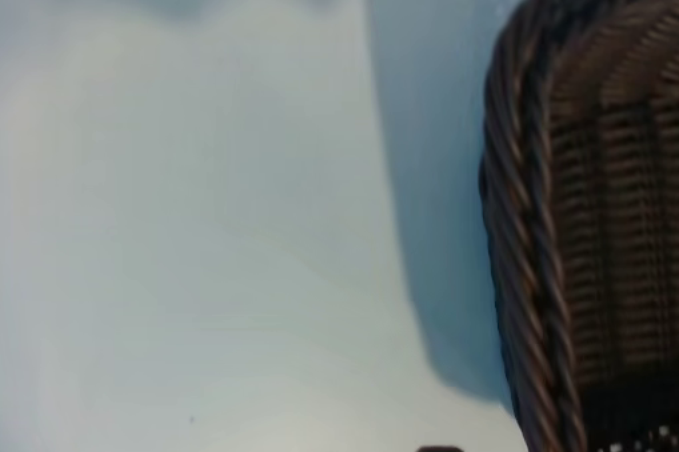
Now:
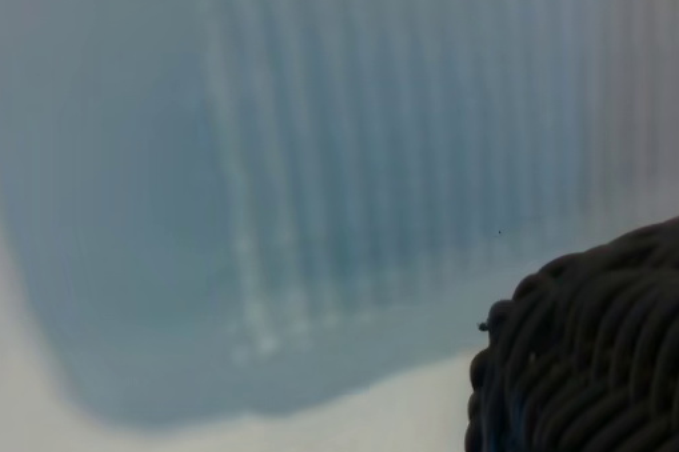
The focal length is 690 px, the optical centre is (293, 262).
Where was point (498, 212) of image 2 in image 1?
out of view
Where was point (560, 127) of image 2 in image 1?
out of view
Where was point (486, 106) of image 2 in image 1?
out of view
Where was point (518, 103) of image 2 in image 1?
out of view
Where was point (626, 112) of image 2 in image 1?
out of view
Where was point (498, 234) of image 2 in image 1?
out of view
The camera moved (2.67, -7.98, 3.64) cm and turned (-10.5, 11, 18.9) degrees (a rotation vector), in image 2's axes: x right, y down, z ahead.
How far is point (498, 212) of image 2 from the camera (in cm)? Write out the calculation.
Same point in image 1: out of view, so can't triangulate
Estimated depth ≈ 19.5 cm
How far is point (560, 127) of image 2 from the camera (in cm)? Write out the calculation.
Same point in image 1: out of view, so can't triangulate
Estimated depth ≈ 19.4 cm
